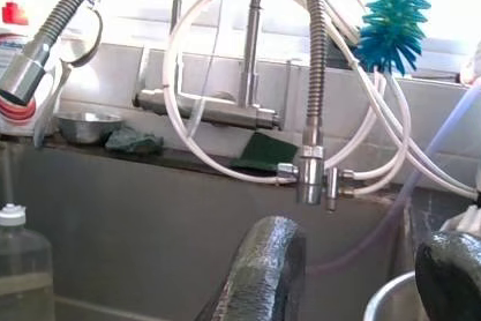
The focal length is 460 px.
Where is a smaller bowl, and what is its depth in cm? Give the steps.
Position in the image: (83, 128)
Opposite edges: (59, 128), (117, 128)
Size in the image = 117 - 59 = 58 px
True size ≈ 7.4 cm
Depth = focal length * true size / size in the image = 460 * 7.4 / 58 = 58.7 cm
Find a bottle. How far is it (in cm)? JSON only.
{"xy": [10, 255], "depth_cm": 52.6}
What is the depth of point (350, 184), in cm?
42.1
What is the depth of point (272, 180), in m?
0.53
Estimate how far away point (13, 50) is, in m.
0.56
